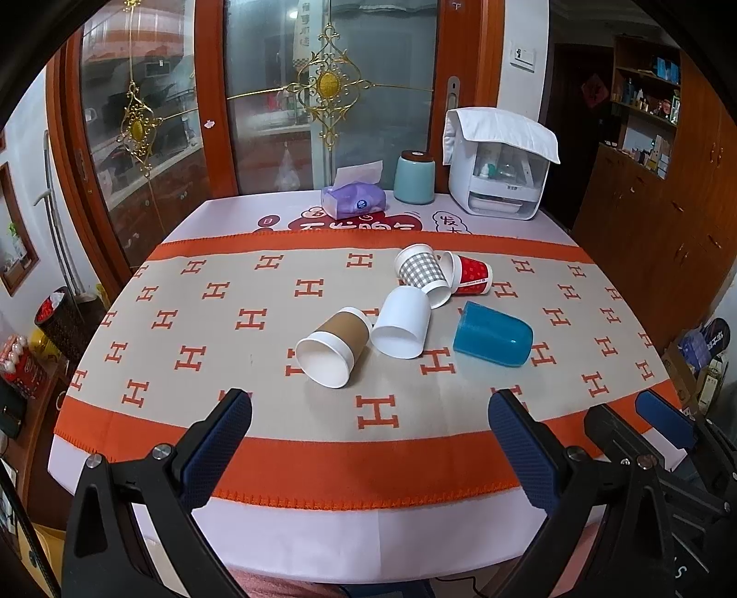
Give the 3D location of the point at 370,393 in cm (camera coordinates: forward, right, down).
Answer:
(33.0, 0.4, 9.8)

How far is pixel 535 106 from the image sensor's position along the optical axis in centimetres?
59.2

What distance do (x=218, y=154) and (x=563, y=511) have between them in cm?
96.6

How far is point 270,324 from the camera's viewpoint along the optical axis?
403 millimetres

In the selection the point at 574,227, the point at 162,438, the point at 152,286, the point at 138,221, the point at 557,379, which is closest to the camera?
the point at 162,438

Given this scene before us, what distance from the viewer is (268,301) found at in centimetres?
43.6

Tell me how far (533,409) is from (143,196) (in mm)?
1645

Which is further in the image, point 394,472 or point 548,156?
point 548,156

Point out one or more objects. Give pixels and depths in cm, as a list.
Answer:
- brown cup (333, 346): 29.5 cm
- counter (415, 529): 21.6 cm

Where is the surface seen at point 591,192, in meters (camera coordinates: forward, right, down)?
(1.583, 1.792, -0.963)

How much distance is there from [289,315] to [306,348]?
0.375ft

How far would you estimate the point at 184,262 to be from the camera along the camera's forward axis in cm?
51.5

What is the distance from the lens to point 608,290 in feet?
1.64

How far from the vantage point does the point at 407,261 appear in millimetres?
429

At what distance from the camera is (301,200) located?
735mm

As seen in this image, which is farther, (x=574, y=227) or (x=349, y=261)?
(x=574, y=227)

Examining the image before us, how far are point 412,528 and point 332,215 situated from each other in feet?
2.07

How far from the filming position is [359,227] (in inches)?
24.33
